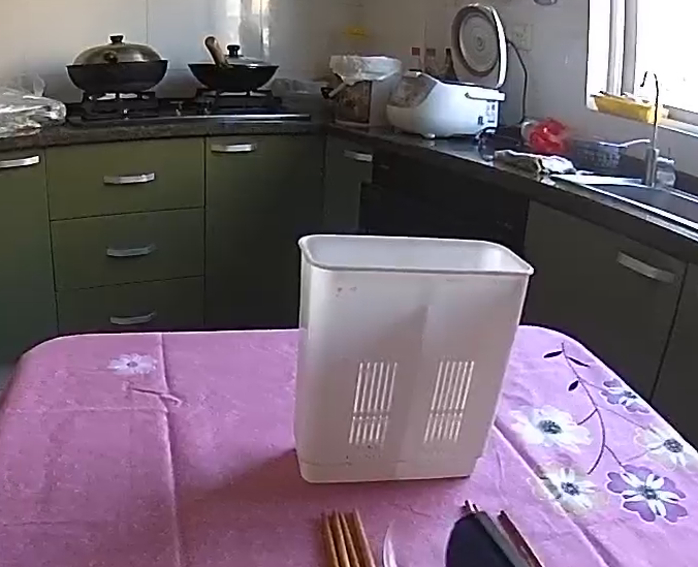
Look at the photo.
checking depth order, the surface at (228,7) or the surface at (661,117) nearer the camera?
The surface at (661,117).
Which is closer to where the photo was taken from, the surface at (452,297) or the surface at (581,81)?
The surface at (452,297).
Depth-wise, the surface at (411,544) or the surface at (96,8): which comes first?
The surface at (411,544).
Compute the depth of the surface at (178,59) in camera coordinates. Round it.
220 centimeters.
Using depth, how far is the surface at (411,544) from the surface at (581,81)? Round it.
172 centimeters.
